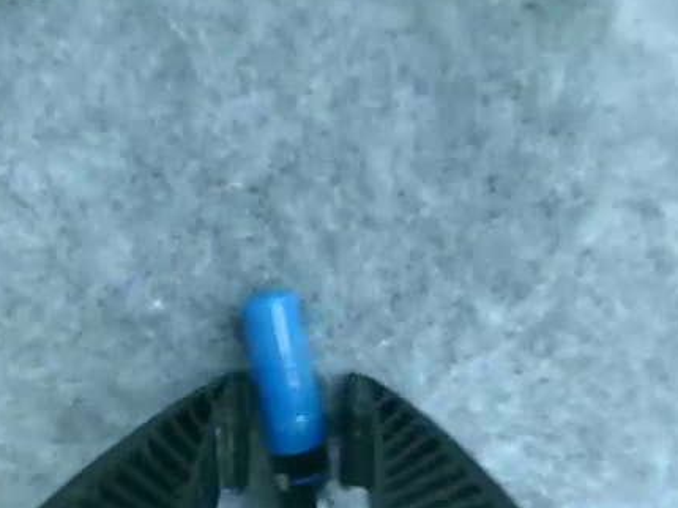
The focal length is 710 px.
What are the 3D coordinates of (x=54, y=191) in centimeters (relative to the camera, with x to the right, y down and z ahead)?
(-4.7, -1.0, 11.4)

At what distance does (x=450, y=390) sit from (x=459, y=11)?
0.203 feet

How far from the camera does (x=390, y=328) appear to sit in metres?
0.119

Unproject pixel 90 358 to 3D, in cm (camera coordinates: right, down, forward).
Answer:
(-4.2, 1.8, 11.7)

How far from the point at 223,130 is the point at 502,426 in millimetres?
68

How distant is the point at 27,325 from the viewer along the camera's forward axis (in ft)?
0.381

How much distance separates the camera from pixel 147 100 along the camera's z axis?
114 millimetres

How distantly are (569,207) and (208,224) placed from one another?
0.059 meters

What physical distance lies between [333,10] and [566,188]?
4.8cm

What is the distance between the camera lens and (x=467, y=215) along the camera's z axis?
11.8cm

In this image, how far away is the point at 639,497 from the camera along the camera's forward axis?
0.406ft

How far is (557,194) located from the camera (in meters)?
0.118

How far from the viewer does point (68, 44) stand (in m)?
0.112

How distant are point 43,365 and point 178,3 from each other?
0.063 m

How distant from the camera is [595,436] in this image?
122 millimetres

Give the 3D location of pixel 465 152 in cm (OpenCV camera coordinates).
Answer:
(2.1, -1.7, 11.7)

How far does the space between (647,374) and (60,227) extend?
0.329 feet

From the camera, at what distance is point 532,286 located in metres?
0.120
